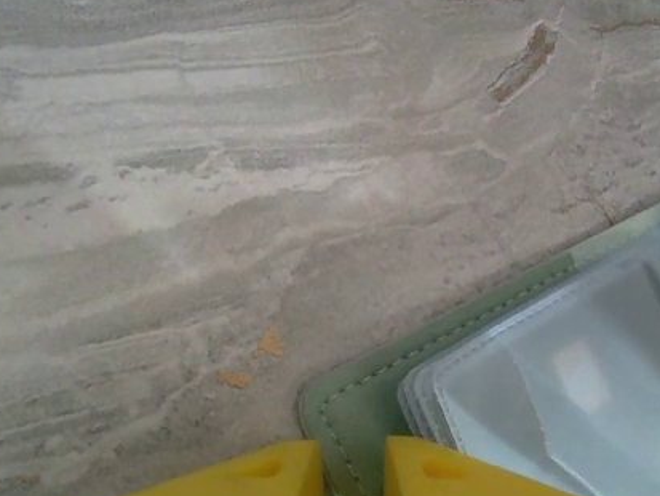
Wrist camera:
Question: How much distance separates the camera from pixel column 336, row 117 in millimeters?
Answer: 111

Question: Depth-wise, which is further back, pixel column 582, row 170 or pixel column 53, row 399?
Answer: pixel column 582, row 170

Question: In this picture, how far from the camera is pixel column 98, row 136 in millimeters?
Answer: 97

